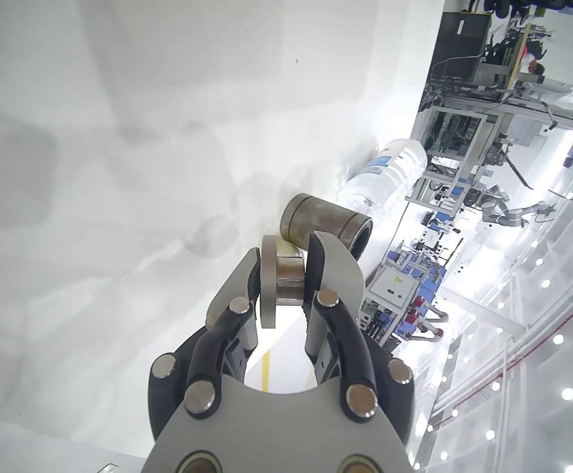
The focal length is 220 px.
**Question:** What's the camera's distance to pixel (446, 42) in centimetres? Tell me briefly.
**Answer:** I'd say 172 cm.

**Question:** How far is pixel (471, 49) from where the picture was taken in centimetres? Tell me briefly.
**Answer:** 165 cm from the camera.

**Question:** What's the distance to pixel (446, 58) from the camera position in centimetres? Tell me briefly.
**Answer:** 180 cm or so.

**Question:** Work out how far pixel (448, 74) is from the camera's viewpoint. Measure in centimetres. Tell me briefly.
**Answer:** The depth is 187 cm.

